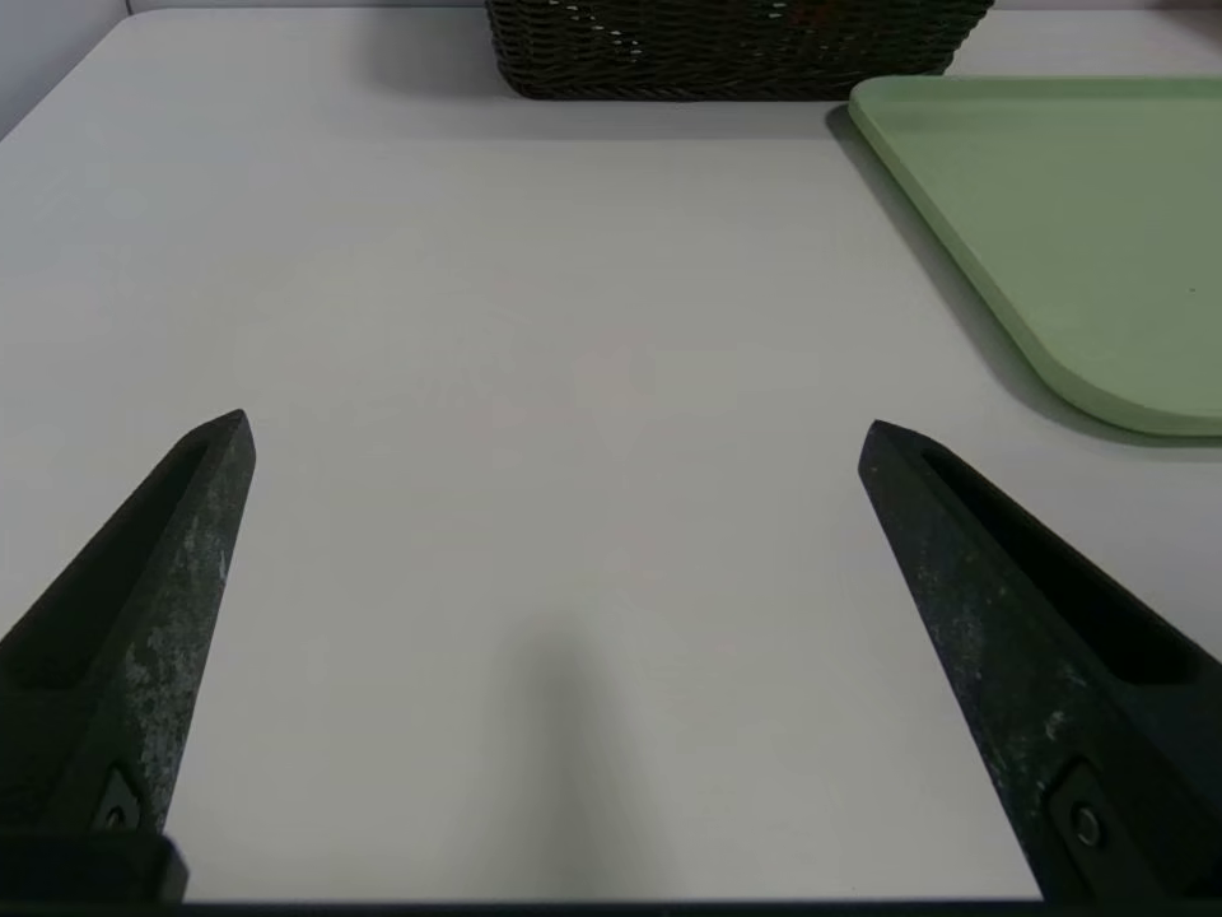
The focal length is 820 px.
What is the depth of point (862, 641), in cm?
19.8
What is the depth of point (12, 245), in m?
0.333
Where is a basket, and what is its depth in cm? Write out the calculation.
Location: (586, 49)
Edges: (495, 50), (955, 50)
Size in pixels = 955 - 495 = 460 px
Physical size ~ 23.3 cm
Distance = focal length * physical size / size in pixels = 820 * 23.3 / 460 = 41.5 cm
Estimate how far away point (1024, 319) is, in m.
0.273
